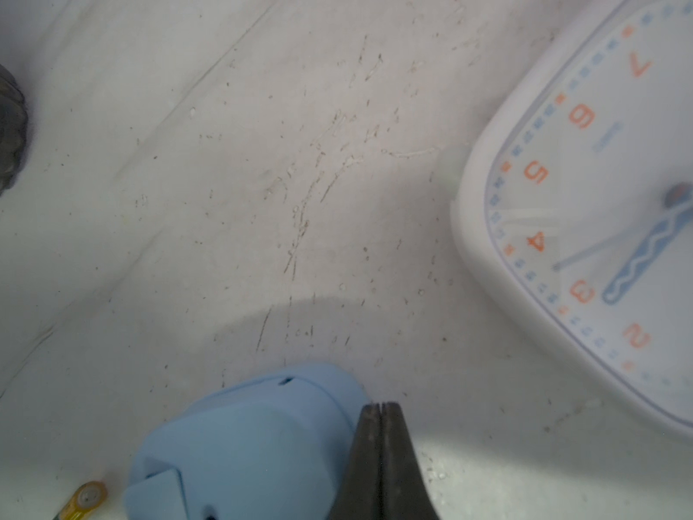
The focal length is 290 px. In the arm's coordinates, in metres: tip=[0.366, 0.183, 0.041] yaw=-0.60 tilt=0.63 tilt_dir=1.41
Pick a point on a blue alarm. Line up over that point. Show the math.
Blue alarm: pixel (247, 441)
Going straight down, the gripper lands at: (398, 393)
Error right in the image ≈ -0.039 m
Error up in the image ≈ -0.005 m
Image right, in the arm's axes = (cos(yaw), sin(yaw)) = (cos(-0.60), sin(-0.60)) = (0.825, -0.565)
Image up, in the arm's axes = (-sin(yaw), cos(yaw)) = (0.565, 0.825)
Move = error right * image right + error up * image up = -0.039 * (0.825, -0.565) + (-0.005) * (0.565, 0.825) = (-0.035, 0.018) m
Target = tip + move = (0.366, 0.183) + (-0.035, 0.018) = (0.331, 0.201) m
Distance to move = sqrt((-0.035)^2 + 0.018^2) = 0.039 m
Lined up already (within 0.02 m)? 0.039 >= 0.02, so no
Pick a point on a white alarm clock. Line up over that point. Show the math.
White alarm clock: pixel (642, 202)
Going straight down, the gripper lands at: (398, 393)
Error right in the image ≈ 0.070 m
Error up in the image ≈ 0.060 m
Image right, in the arm's axes = (cos(yaw), sin(yaw)) = (cos(-0.60), sin(-0.60)) = (0.825, -0.565)
Image up, in the arm's axes = (-sin(yaw), cos(yaw)) = (0.565, 0.825)
Move = error right * image right + error up * image up = 0.070 * (0.825, -0.565) + 0.060 * (0.565, 0.825) = (0.092, 0.010) m
Target = tip + move = (0.366, 0.183) + (0.092, 0.010) = (0.458, 0.193) m
Distance to move = sqrt(0.092^2 + 0.010^2) = 0.093 m
Lined up already (within 0.02 m)? 0.093 >= 0.02, so no
